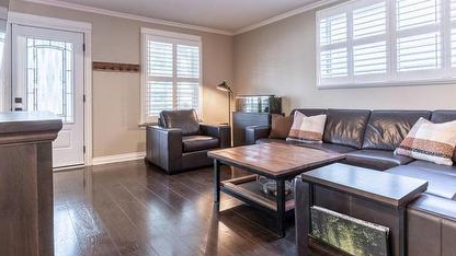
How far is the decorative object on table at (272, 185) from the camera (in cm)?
231.2
